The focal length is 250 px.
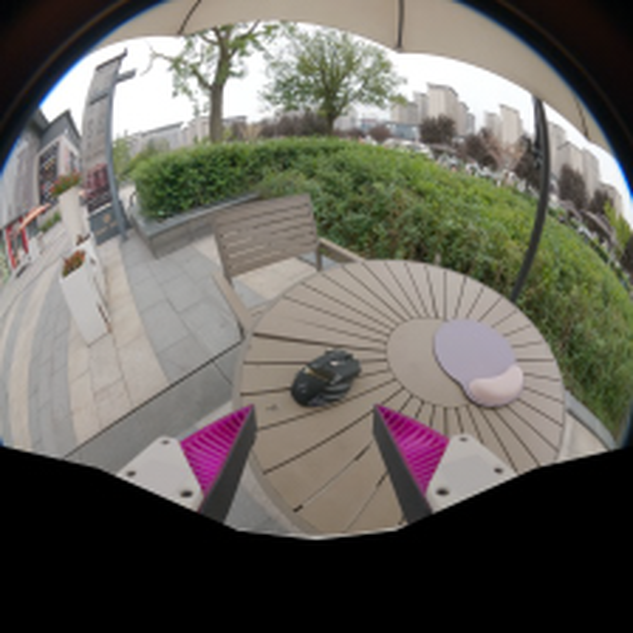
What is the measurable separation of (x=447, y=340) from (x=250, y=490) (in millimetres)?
1032

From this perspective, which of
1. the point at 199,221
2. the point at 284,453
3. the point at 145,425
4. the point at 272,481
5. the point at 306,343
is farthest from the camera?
the point at 199,221

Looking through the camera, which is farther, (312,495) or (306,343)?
(306,343)

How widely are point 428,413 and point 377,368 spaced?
13.1 cm

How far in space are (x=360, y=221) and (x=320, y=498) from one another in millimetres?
2260

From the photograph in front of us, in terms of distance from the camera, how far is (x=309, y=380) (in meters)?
0.39

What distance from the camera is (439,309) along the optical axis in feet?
1.92

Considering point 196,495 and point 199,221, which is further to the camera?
point 199,221

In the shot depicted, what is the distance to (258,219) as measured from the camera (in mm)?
1018

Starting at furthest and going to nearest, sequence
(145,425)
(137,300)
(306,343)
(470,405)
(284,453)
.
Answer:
(137,300)
(145,425)
(306,343)
(470,405)
(284,453)

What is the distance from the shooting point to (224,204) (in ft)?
9.40

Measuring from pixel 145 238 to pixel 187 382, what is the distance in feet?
7.53

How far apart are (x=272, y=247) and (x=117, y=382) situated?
55.14 inches

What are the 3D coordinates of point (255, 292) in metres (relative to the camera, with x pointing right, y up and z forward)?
(-0.498, 0.189, 1.971)

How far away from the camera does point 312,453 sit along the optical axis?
0.32m

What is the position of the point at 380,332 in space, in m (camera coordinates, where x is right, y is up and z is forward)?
(0.138, -0.036, 0.527)

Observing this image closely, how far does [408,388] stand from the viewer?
0.41m

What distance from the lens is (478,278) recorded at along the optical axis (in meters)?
1.54

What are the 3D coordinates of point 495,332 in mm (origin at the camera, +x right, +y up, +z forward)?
(461, -42, 512)

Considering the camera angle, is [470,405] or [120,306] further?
[120,306]

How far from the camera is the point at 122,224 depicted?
308.2 centimetres

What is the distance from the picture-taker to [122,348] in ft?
4.74

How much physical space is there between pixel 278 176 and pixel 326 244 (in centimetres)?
193.2
